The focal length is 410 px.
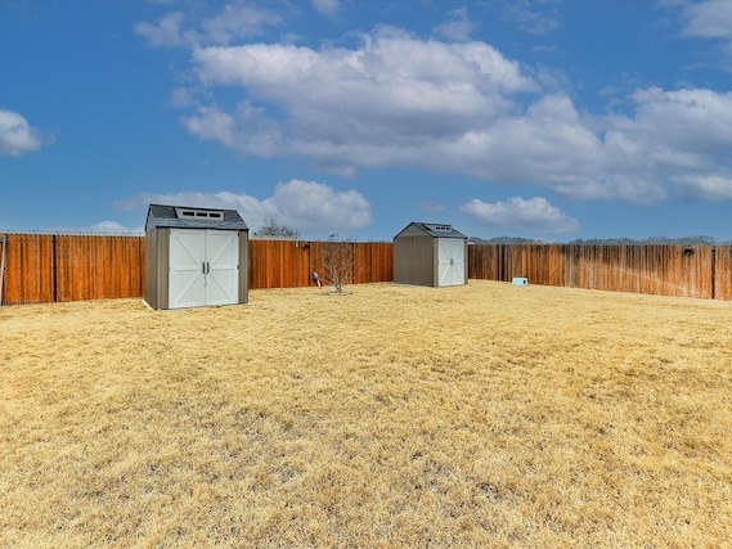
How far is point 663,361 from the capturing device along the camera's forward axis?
5.61 meters

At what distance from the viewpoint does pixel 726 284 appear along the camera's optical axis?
13.5 meters

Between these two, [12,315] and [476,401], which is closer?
[476,401]

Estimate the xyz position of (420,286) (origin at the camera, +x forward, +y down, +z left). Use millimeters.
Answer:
(16544, 467, -2129)

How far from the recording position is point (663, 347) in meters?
6.23

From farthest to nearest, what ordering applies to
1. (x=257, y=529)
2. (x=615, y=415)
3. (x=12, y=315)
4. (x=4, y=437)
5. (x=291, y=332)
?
(x=12, y=315) > (x=291, y=332) > (x=615, y=415) > (x=4, y=437) > (x=257, y=529)

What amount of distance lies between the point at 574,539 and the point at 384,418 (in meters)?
1.81

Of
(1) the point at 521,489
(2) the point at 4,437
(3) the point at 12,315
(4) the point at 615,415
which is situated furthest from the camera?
(3) the point at 12,315

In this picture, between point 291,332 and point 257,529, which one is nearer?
point 257,529

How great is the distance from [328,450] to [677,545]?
223 cm

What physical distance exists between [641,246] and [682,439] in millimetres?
13604

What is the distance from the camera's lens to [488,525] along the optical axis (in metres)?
2.50

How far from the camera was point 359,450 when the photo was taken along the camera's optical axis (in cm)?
330

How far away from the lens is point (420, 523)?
8.12ft

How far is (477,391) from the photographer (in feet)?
15.2

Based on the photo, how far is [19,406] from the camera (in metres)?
4.02

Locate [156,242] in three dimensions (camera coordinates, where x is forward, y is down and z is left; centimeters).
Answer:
(998, -79, 518)

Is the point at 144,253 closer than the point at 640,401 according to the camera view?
No

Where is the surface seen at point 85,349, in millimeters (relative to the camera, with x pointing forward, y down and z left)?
(6133, 1142, 4285)

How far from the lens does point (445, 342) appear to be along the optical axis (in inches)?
261

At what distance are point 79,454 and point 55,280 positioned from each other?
10.2m

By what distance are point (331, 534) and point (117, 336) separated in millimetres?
6260

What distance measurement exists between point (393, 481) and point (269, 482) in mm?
857
